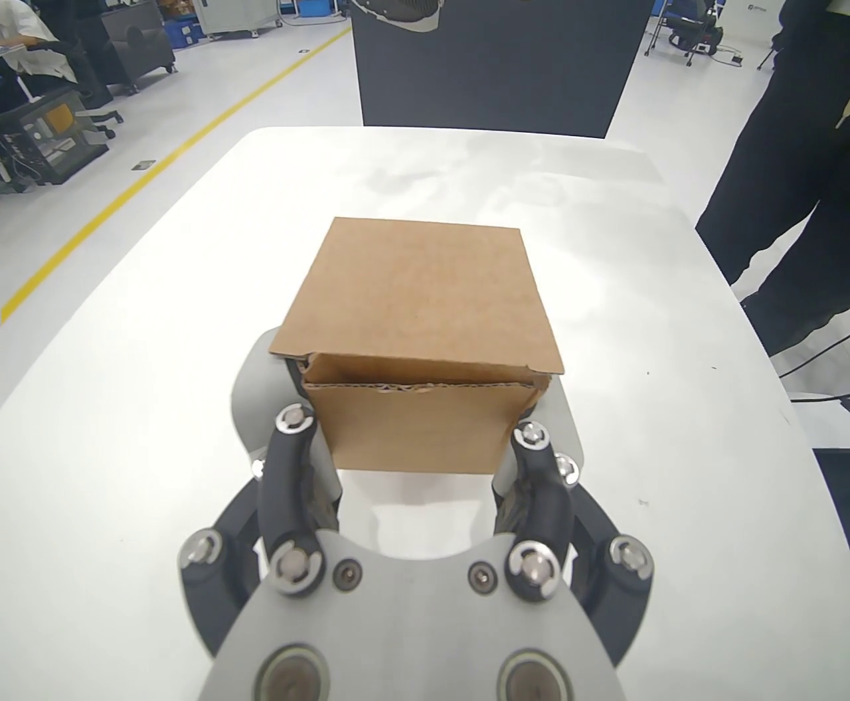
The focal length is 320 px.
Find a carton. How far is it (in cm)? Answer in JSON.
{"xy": [426, 299], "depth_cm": 10.5}
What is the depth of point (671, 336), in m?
0.243
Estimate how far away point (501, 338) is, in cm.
9.5
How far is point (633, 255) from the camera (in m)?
0.298
